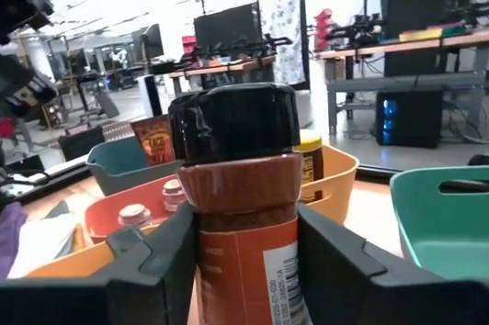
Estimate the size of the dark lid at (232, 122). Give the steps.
Physical size ≈ 3.8 cm
Edges: (172, 130), (296, 114)
Size in the image = √((296 − 172)² + (130 − 114)²) = 125 px
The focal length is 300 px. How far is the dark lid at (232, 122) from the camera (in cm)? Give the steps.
Distance = focal length × physical size / size in the image = 300 × 3.8 / 125 = 9.1 cm
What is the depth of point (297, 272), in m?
0.090
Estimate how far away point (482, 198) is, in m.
0.284
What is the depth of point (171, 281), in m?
0.063
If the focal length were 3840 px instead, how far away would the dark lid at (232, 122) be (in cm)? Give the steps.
Distance = focal length × physical size / size in the image = 3840 × 3.8 / 125 = 116.7 cm
